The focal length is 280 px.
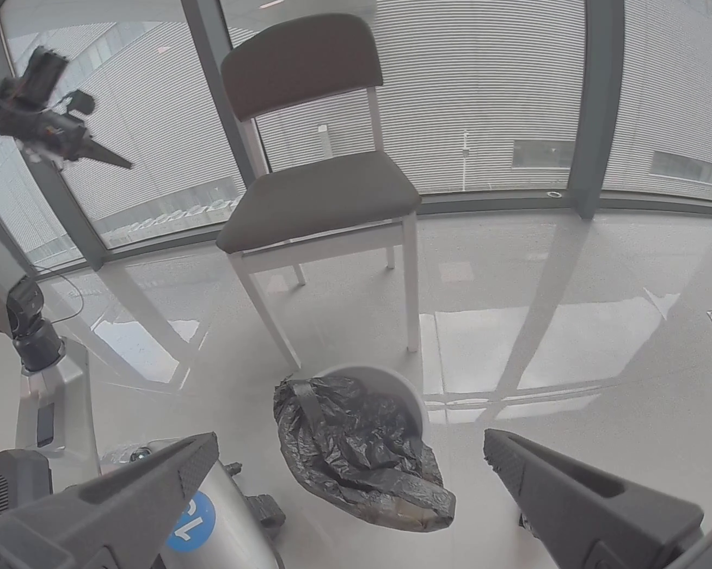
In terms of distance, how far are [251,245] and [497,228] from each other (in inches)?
40.64

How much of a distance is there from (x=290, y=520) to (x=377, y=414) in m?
0.33

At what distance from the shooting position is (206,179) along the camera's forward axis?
1.25 m

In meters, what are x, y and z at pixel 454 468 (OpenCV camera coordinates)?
(0.211, 0.386, 0.511)

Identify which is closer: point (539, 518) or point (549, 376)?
point (539, 518)

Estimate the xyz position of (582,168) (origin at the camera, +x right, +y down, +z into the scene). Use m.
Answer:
(1.014, -0.524, 1.009)

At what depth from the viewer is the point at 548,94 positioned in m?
0.91

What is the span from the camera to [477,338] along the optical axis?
29.47 inches

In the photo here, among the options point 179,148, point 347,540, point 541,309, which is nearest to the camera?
point 347,540

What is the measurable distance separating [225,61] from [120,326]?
3.925 feet

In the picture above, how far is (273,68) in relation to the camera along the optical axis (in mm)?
574

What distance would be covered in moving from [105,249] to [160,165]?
37.17 inches

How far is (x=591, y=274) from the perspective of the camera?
0.83m

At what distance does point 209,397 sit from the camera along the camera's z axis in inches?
29.05

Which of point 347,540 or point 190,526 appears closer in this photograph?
point 190,526

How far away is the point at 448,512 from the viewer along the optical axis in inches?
10.65

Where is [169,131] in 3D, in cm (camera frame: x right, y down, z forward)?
(-87.2, -72.8, 107.8)

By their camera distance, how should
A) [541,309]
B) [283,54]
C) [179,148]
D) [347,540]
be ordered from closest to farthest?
[347,540], [283,54], [541,309], [179,148]

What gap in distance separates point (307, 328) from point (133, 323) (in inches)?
34.68

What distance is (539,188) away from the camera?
1186 millimetres

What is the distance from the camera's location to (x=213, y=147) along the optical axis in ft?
3.72

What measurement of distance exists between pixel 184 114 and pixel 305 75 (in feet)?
2.68

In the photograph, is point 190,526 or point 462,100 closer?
point 190,526
